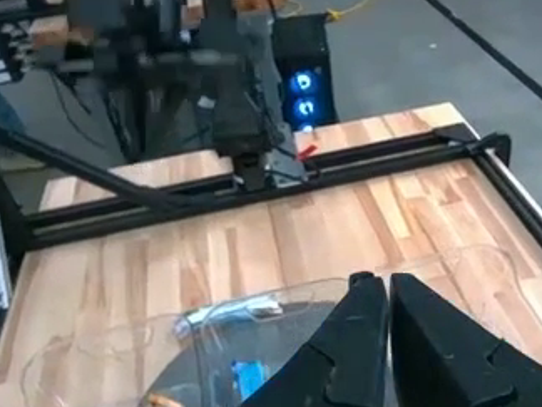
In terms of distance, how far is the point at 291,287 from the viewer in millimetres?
731

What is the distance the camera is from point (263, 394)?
6.2 centimetres

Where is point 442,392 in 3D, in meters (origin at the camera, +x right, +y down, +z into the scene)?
(0.022, 0.025, 0.068)

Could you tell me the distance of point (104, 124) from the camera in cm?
194.0

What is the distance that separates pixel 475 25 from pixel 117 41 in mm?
3393

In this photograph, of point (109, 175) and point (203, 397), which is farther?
point (109, 175)

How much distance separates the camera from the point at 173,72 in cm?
49.8

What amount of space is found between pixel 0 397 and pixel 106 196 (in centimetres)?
36.2

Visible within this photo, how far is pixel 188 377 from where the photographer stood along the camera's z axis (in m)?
0.645

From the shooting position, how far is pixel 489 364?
66 millimetres

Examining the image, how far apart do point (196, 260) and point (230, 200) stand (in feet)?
0.398

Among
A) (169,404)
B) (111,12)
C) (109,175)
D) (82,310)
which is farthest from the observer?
(109,175)

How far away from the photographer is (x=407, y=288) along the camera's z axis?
0.095 m

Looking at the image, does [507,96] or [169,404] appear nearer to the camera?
[169,404]

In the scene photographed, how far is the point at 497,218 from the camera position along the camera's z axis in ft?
2.518

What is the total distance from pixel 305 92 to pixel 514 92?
1196mm

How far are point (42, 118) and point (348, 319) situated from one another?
3.111 m

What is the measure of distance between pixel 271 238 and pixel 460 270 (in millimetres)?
276

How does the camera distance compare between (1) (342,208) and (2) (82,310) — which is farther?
(1) (342,208)

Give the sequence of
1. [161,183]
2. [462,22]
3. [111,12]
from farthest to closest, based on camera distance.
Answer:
1. [462,22]
2. [161,183]
3. [111,12]

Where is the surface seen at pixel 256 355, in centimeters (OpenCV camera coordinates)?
(-1.5, 17.9, 64.7)

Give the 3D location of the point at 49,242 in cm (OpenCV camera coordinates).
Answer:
(-33.2, 5.9, 87.8)

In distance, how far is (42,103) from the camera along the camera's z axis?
10.044ft
